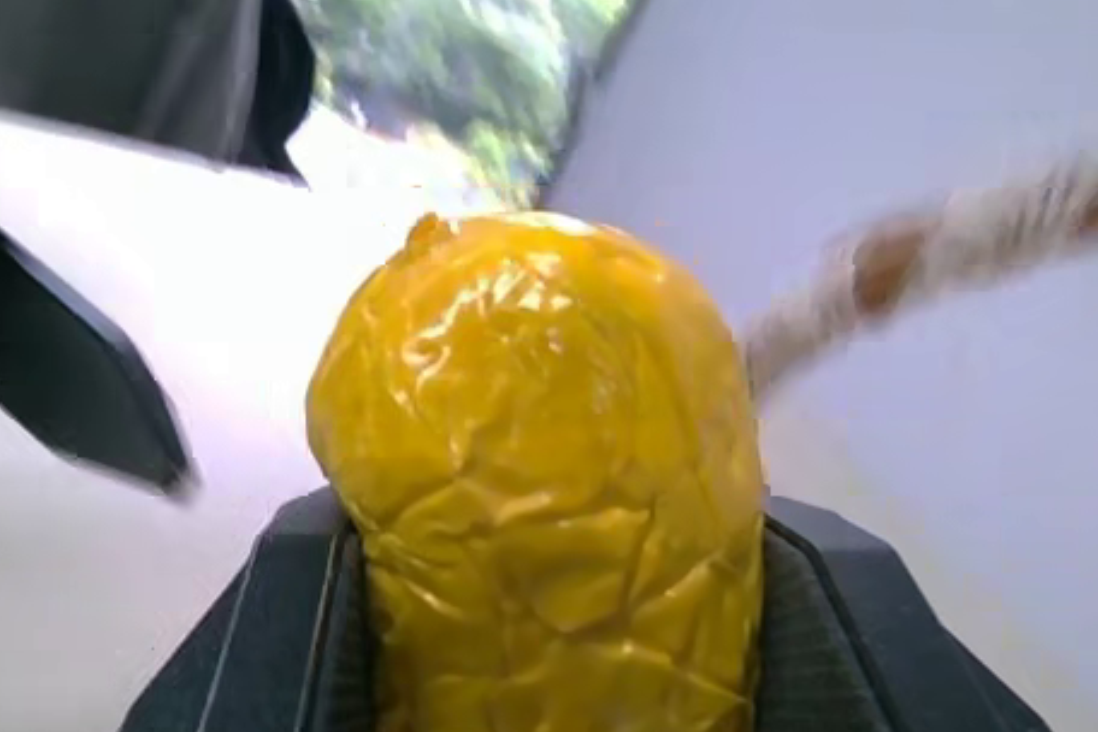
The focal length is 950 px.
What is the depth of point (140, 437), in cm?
16.0
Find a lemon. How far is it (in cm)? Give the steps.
Pixel: (535, 422)
Edge pixels: (375, 616), (758, 532)
Size in pixels = sqrt((758 - 375)^2 + (616 - 532)^2) = 392 px
True size: about 3.3 cm
Depth = focal length * true size / size in pixels = 950 * 3.3 / 392 = 8.0 cm
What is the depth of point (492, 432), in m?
0.075
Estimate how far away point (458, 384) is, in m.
0.077
